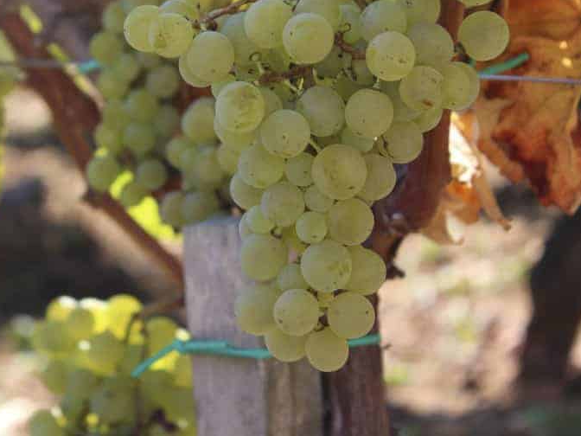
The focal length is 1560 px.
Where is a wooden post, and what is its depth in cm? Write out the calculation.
Location: (239, 377)
Opposite edges: (191, 227), (274, 434)
Size in pixels = √((274 − 191)² + (434 − 227)²) = 223 px
Real size ≈ 7.8 cm
Distance = focal length × real size / size in pixels = 1560 × 7.8 / 223 = 54.6 cm
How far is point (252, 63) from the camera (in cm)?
43.5
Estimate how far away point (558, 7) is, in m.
0.544
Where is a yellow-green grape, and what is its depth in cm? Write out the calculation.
Location: (327, 266)
Opposite edges: (305, 249), (347, 282)
Size in pixels = √((347 − 305)² + (282 − 249)²) = 53 px
Real size ≈ 1.5 cm
Distance = focal length × real size / size in pixels = 1560 × 1.5 / 53 = 44.2 cm
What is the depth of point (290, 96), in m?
0.440
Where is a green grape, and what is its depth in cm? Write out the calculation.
Location: (284, 133)
Opposite edges: (260, 134), (309, 132)
Size in pixels = √((309 − 260)² + (134 − 132)²) = 49 px
Real size ≈ 1.3 cm
Distance = focal length × real size / size in pixels = 1560 × 1.3 / 49 = 41.4 cm
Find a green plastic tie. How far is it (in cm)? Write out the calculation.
Location: (223, 351)
Opposite edges: (134, 368), (379, 338)
Size in pixels = √((379 − 134)² + (368 − 338)²) = 247 px
Real size ≈ 8.7 cm
Distance = focal length × real size / size in pixels = 1560 × 8.7 / 247 = 54.9 cm
